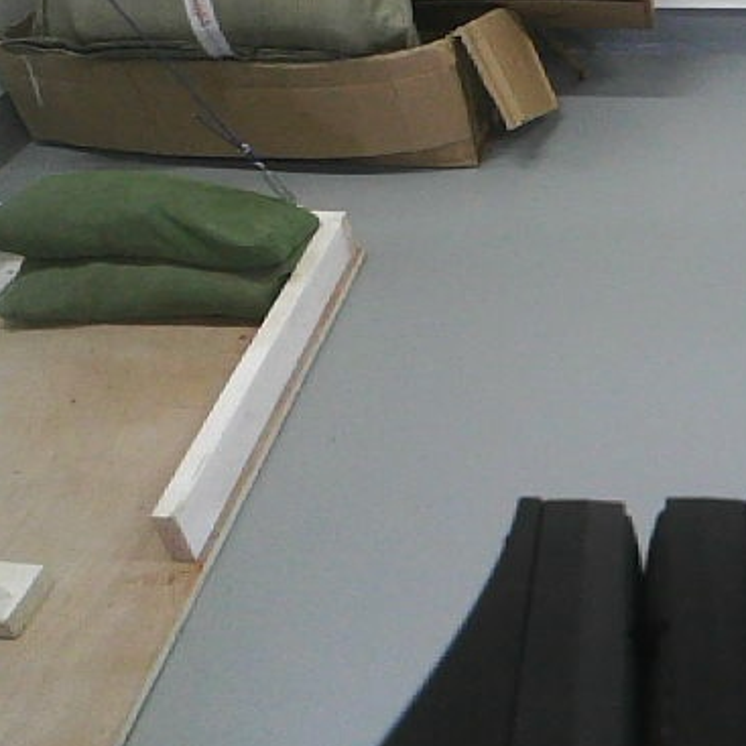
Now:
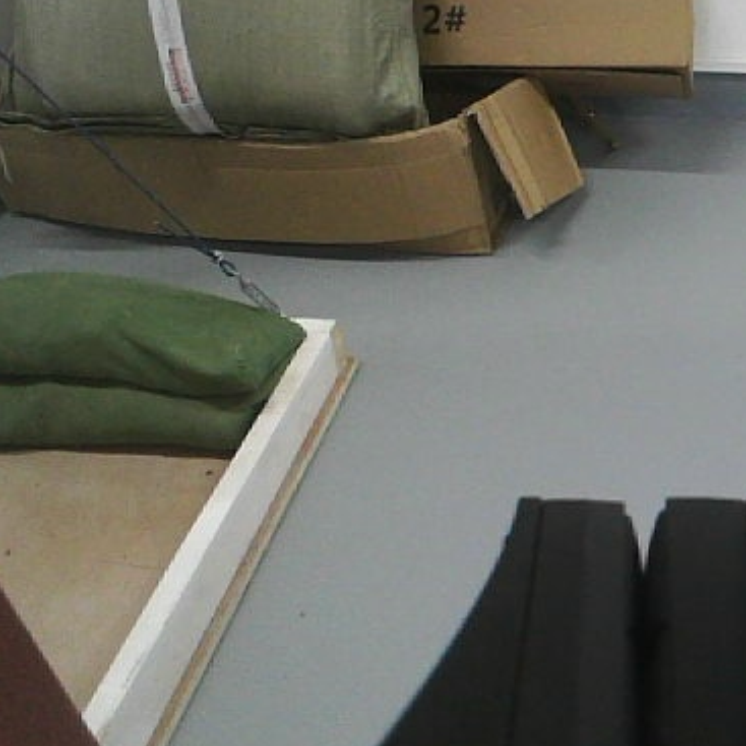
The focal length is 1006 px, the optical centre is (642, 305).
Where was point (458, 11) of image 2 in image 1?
out of view
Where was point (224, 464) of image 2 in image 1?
[256, 326]
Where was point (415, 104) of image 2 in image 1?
[407, 26]
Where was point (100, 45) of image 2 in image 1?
out of view
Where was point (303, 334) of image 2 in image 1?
[319, 222]
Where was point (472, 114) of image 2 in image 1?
[458, 36]
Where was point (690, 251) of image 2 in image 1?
[654, 159]
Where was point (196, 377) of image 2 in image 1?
[231, 249]
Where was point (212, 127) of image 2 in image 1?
[227, 49]
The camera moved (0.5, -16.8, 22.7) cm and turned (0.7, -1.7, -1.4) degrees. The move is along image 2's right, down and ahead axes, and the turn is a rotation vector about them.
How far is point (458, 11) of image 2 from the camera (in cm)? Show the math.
In image 1: out of view, so can't triangulate
Estimated depth ≈ 180.9 cm
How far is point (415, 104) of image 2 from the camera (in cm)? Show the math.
In image 1: (407, 26)
Lens distortion: small
Without the rotation = (407, 26) rotated by (-0.7, 1.7, 1.4) degrees = (446, 36)
Shift in y = 36 - 104 = -68 px
Pixels from centre = 36 - 305 = -269 px
Depth = (focal length * move down - pixels from centre * move ahead) / shift = (1006 * (-16.8) - (-269) * 22.7) / (-68) = (-16900.8 - (-6106.3)) / (-68) = -10794.5 / (-68) = 158.7 cm
